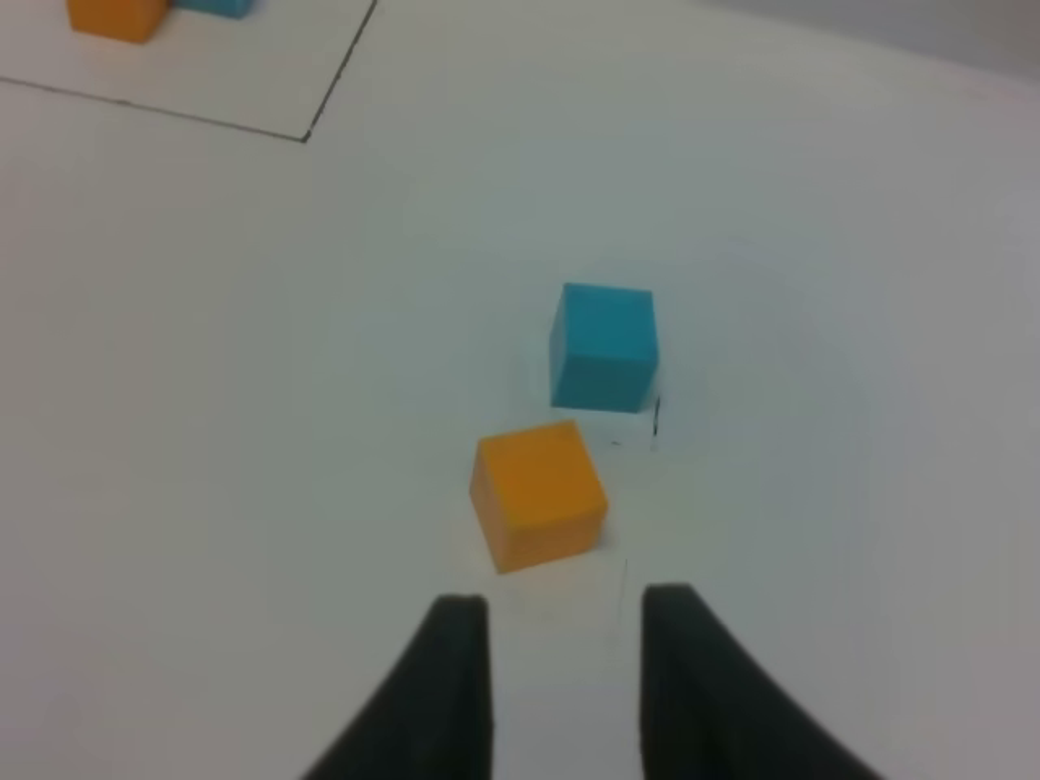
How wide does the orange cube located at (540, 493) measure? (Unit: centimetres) The orange cube located at (540, 493): about 5.2cm.
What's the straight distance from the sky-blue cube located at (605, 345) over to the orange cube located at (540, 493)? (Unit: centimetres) The distance is about 8.0cm.
